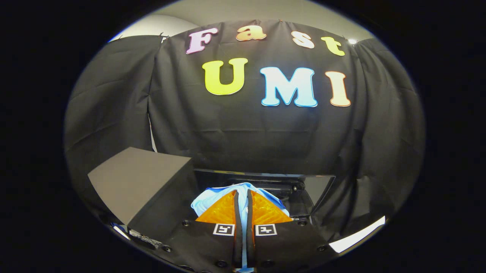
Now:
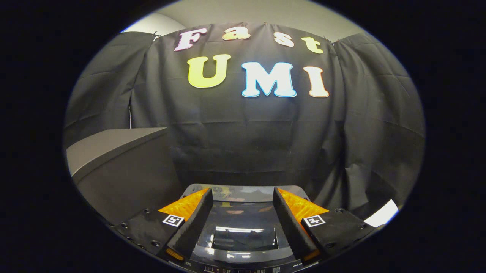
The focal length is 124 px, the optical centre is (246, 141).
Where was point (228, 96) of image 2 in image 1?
[248, 105]
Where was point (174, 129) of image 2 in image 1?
[195, 136]
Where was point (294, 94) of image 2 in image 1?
[314, 104]
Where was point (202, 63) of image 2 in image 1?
[218, 68]
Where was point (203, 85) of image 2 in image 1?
[221, 92]
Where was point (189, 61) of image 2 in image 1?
[204, 66]
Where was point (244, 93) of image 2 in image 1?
[264, 102]
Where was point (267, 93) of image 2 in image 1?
[287, 102]
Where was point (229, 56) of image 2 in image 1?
[246, 60]
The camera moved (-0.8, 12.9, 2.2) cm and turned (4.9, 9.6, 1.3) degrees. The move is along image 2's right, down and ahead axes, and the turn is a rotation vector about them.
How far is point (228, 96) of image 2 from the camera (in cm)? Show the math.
In image 1: (248, 105)
Lens distortion: too large to triangulate
Estimated depth ≈ 73.1 cm
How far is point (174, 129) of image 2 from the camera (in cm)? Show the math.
In image 1: (195, 136)
Lens distortion: too large to triangulate
Estimated depth ≈ 76.0 cm
